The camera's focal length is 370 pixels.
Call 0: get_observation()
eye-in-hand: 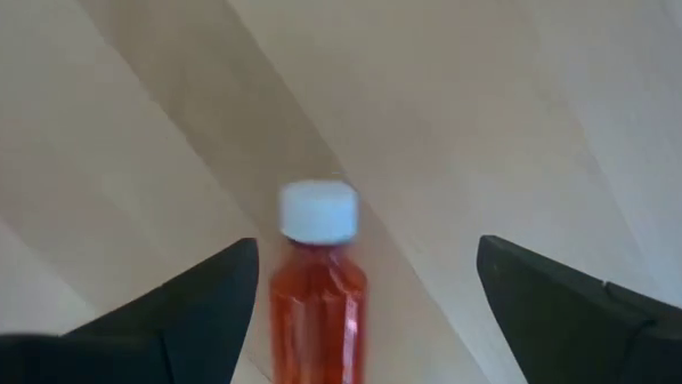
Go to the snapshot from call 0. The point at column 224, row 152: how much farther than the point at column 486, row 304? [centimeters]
Around 5.8 cm, I think.
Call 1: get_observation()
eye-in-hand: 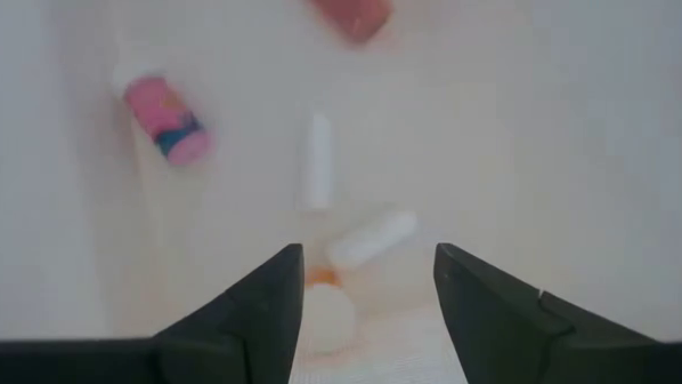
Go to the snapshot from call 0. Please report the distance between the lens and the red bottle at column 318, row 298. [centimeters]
Approximately 13.7 cm.
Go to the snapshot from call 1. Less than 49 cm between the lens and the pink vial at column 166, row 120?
Yes.
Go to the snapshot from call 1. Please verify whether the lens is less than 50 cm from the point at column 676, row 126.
Yes.
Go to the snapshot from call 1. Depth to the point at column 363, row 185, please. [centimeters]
The depth is 30.9 cm.
